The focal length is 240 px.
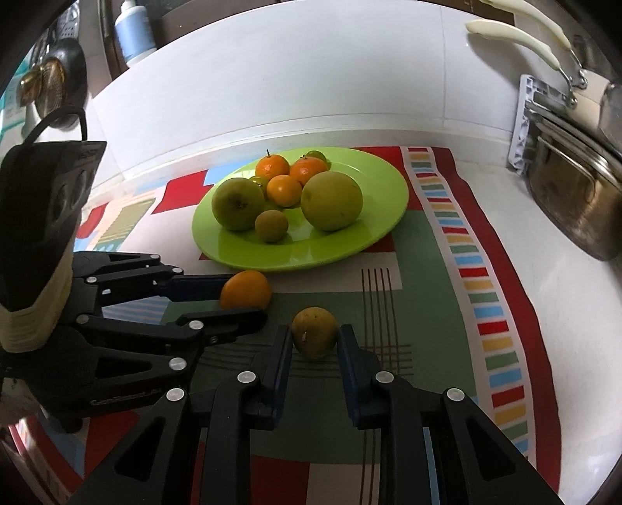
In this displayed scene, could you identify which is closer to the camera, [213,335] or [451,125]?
[213,335]

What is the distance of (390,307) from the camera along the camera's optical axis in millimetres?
152

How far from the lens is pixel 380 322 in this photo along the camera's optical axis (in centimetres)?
14.6

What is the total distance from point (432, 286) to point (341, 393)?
0.097m

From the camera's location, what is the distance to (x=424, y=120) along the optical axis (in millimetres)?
269

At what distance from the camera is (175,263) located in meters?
0.213

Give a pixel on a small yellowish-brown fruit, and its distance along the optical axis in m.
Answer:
(315,331), 0.117 m

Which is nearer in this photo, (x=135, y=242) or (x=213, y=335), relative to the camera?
(x=213, y=335)

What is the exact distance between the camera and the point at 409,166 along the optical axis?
268 mm

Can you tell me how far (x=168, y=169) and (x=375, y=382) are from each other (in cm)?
43.5

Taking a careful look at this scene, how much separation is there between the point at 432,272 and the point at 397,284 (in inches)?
1.23

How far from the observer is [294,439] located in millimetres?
104

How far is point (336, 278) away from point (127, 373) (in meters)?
0.144

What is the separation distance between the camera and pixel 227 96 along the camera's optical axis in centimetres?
26.3

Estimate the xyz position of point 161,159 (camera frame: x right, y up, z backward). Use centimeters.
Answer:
(-27.4, 19.5, -33.4)

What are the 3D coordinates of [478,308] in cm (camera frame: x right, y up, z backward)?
(11.5, -2.9, -13.8)

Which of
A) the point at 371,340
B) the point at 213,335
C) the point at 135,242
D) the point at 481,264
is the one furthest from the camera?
the point at 135,242

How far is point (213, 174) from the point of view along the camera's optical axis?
32.2 cm
